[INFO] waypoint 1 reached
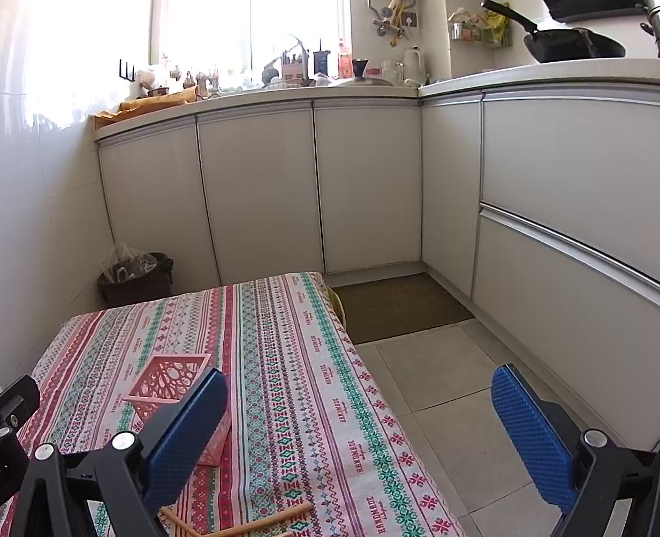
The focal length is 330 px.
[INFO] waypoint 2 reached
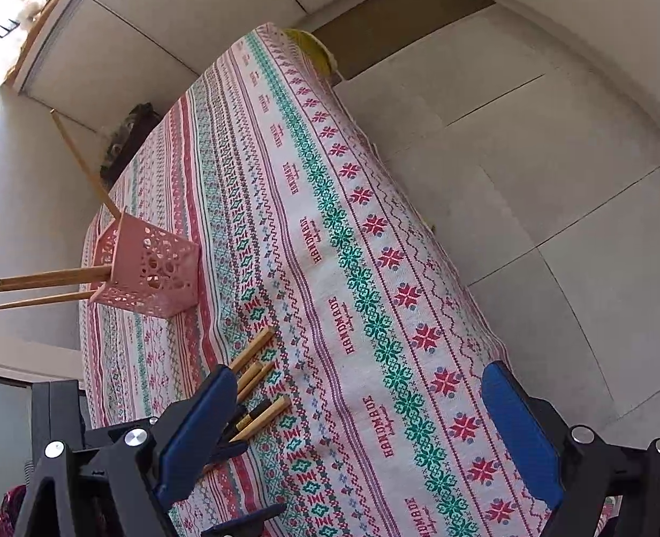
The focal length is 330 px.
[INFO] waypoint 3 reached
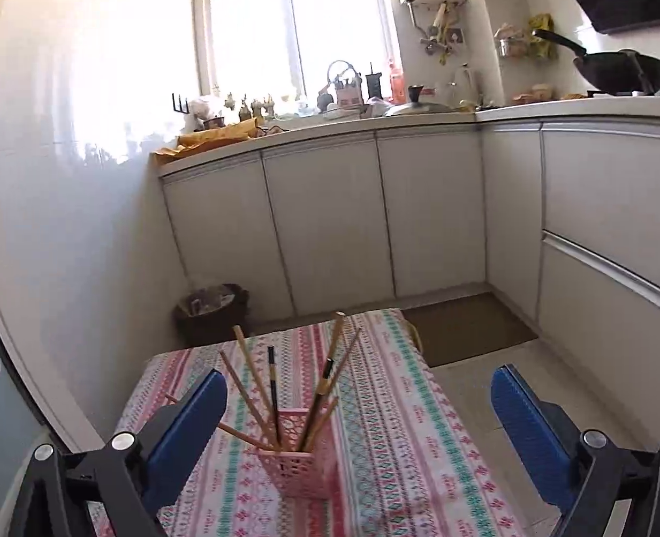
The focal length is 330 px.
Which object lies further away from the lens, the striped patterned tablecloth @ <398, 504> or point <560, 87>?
point <560, 87>
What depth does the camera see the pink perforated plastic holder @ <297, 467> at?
32.0 centimetres
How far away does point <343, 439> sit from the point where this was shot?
43.7 centimetres
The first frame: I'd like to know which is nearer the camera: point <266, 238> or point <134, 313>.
point <134, 313>
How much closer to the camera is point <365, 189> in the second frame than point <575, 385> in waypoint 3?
48.9 centimetres
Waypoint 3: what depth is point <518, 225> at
95.5 centimetres
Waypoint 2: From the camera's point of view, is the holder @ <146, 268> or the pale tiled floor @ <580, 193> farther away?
the pale tiled floor
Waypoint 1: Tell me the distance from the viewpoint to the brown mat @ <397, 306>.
116.8 centimetres
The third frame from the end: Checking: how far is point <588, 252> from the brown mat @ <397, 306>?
73.4 centimetres
